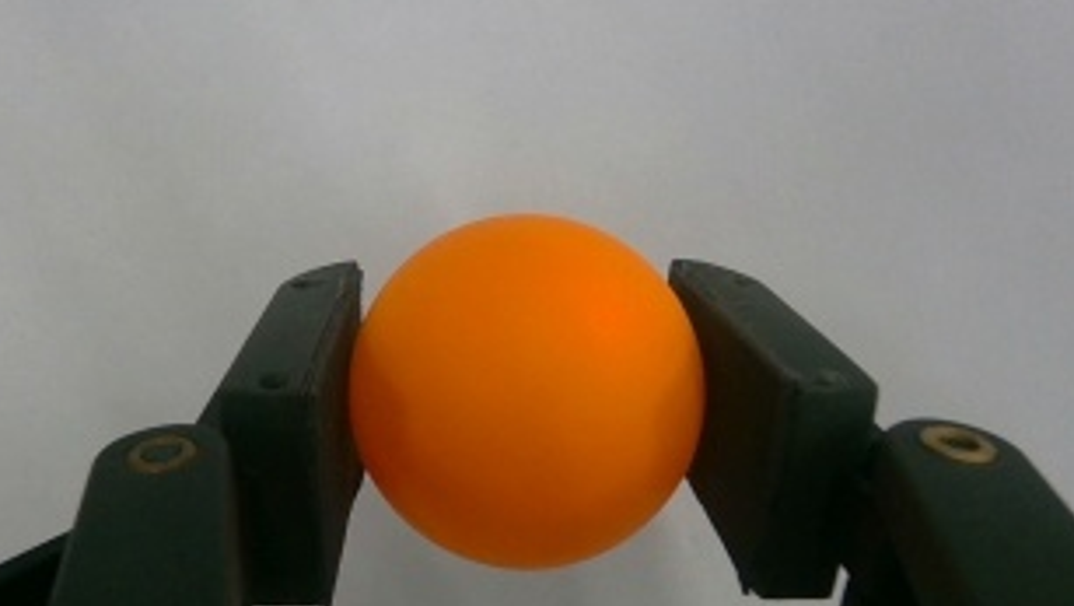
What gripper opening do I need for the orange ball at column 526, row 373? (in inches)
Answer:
Roughly 1.6 in
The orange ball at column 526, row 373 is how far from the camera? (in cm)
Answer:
Roughly 8.4 cm
